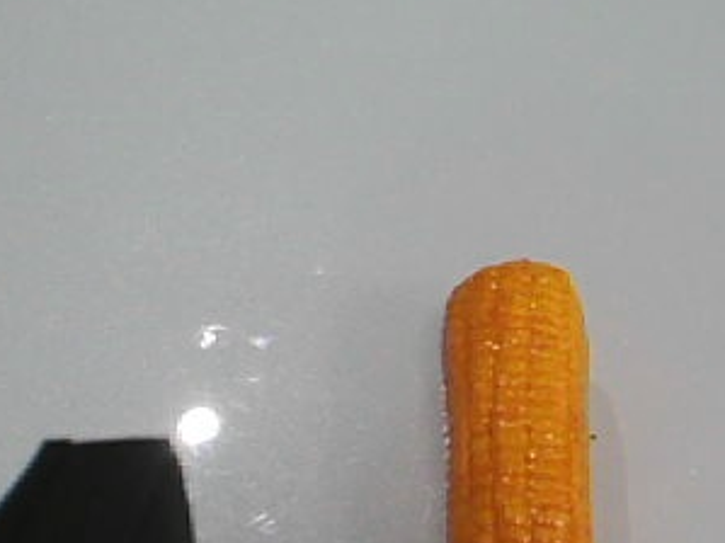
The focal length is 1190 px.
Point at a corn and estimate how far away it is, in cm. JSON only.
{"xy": [517, 498], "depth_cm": 31.6}
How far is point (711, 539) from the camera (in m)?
0.35
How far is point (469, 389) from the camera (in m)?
0.34
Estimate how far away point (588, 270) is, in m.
0.41
